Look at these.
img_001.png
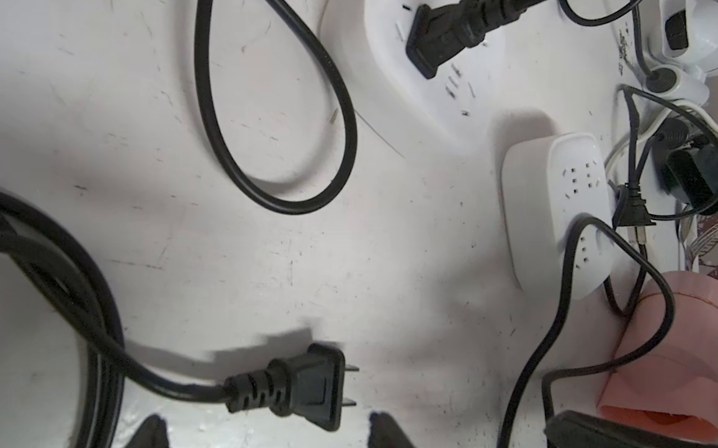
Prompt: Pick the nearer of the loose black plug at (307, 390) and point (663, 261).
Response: loose black plug at (307, 390)

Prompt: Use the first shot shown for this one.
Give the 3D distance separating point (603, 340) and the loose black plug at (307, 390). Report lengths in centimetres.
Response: 34.3

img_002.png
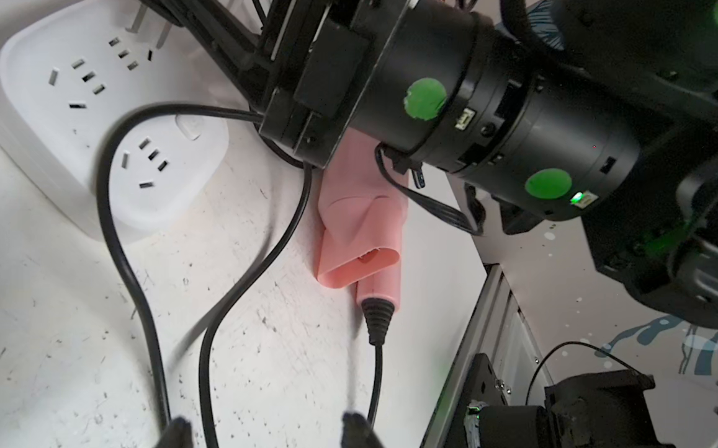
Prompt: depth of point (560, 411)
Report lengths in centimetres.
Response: 39.3

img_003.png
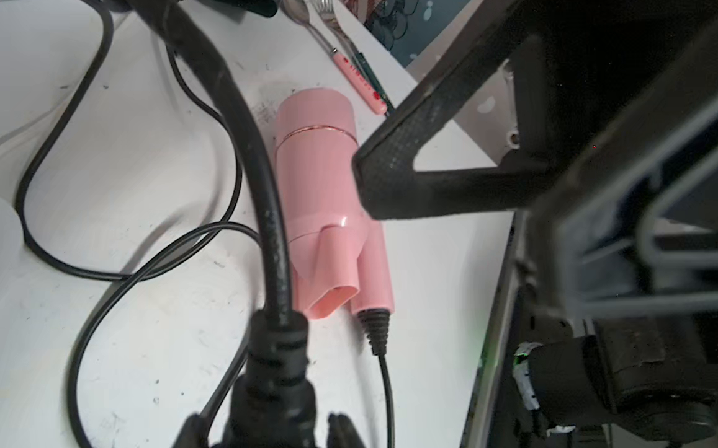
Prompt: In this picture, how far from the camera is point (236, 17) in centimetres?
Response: 39.5

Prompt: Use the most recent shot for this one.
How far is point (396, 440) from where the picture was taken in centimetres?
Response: 32.5

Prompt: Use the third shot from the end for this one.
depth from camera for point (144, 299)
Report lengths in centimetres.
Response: 12.4

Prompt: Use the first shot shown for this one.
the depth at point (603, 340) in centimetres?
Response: 41.8

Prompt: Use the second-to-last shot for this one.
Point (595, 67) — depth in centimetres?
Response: 15.6

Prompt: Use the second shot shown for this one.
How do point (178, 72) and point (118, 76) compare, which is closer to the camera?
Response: point (118, 76)

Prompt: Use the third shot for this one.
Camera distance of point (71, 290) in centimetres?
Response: 21.5

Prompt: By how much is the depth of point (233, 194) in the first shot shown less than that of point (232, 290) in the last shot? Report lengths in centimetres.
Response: 13.4

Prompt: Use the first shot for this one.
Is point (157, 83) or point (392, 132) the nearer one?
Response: point (157, 83)

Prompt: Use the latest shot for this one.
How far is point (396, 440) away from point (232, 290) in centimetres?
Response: 15.7

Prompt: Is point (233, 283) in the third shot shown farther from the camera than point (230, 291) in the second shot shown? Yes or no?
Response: yes

